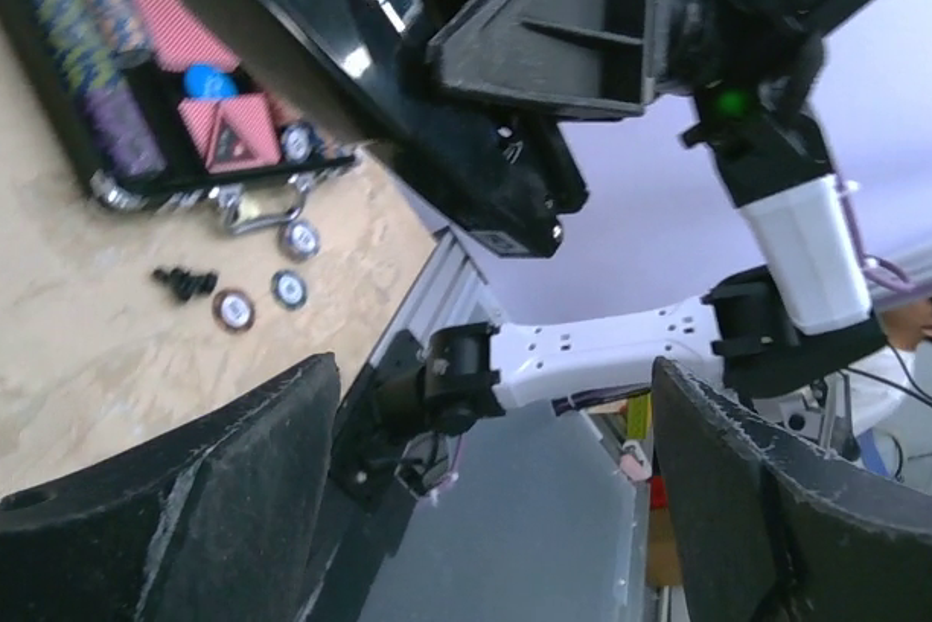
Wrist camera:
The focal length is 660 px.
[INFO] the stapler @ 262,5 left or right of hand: Left
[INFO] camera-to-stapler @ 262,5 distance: 134 mm
